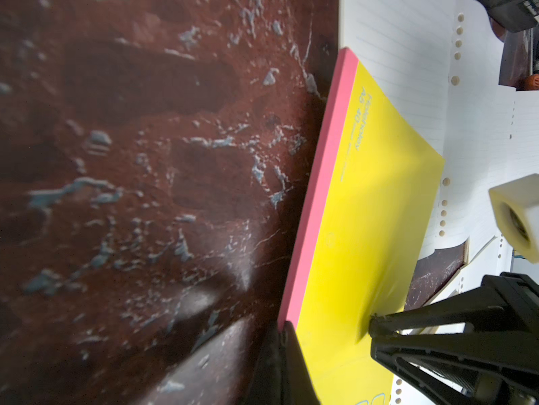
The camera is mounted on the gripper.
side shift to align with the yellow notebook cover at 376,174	Right 2 inches.
